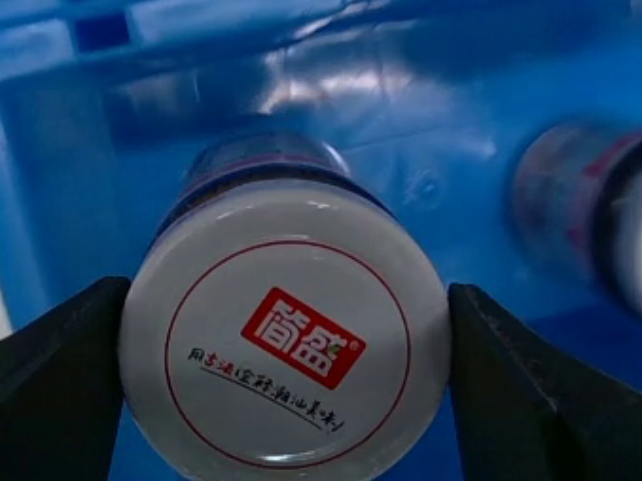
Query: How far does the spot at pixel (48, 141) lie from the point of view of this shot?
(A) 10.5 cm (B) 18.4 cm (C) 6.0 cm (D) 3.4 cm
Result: B
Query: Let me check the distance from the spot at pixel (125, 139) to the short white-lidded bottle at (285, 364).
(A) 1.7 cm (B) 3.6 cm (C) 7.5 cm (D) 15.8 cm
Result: D
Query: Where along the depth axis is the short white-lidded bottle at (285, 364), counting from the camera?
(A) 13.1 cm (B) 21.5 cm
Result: A
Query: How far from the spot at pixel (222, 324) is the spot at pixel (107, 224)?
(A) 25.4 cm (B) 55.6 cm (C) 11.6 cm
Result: C
